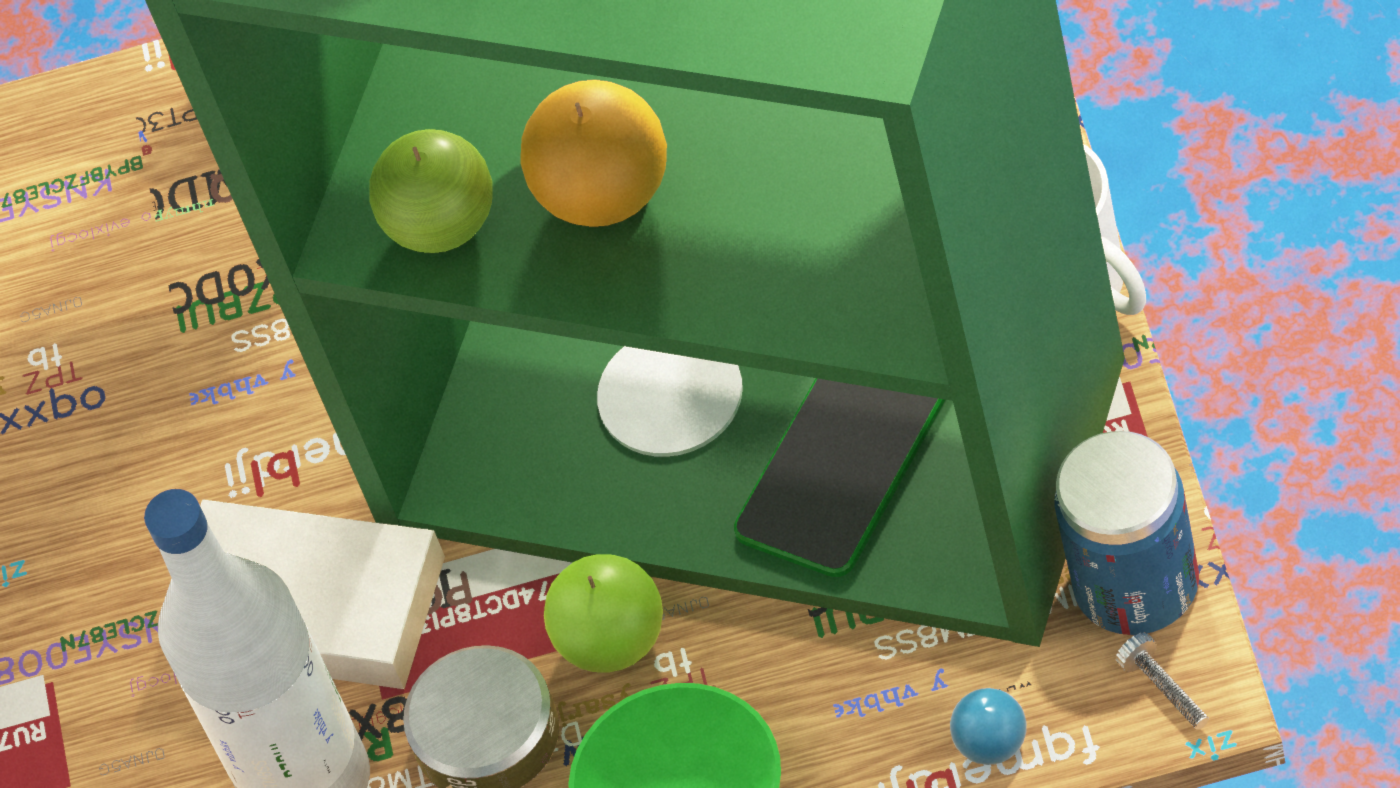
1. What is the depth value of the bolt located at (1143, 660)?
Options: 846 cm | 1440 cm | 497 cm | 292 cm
292 cm
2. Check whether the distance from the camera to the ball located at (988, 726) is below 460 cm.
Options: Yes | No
Yes
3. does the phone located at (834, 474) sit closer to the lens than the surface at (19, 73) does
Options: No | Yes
Yes
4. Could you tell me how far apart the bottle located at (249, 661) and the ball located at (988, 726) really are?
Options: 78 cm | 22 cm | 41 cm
41 cm
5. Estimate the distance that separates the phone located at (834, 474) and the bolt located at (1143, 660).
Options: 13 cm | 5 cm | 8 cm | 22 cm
22 cm
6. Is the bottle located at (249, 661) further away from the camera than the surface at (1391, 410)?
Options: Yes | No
No
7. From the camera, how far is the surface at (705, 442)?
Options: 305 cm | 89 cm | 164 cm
305 cm
